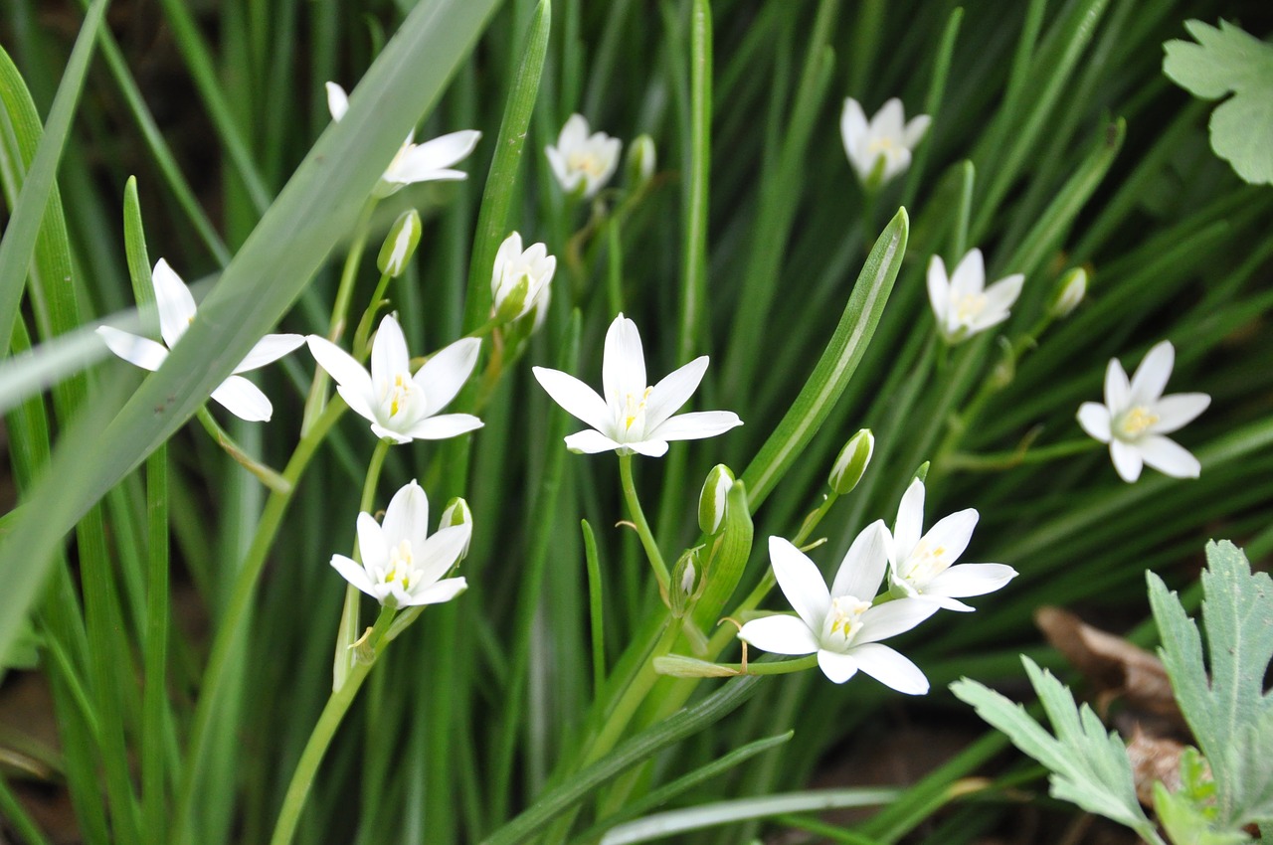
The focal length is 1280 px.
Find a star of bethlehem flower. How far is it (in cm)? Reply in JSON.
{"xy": [635, 401], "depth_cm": 21.5}
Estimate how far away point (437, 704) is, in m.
0.26
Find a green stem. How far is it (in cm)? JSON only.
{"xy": [351, 591], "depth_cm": 21.8}
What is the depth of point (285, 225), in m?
0.18
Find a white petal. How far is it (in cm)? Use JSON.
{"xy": [800, 582], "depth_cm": 20.3}
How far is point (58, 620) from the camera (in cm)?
24.1
